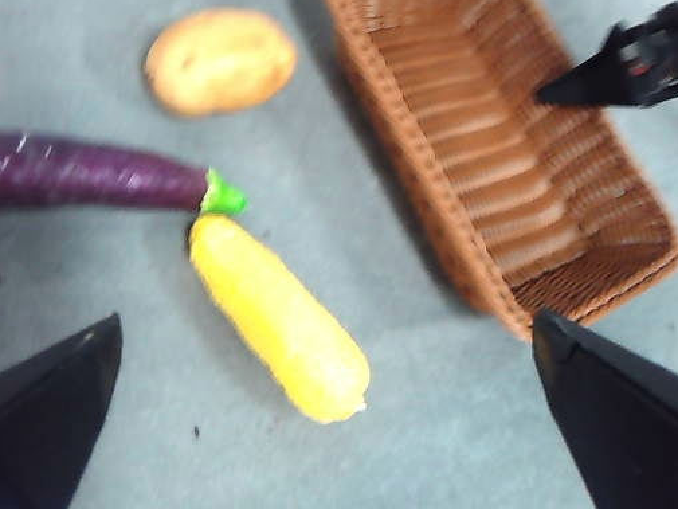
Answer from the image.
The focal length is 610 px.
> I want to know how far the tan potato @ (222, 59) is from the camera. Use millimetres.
363 millimetres
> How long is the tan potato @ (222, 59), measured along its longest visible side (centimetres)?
9.5 centimetres
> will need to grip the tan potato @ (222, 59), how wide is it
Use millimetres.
61 millimetres
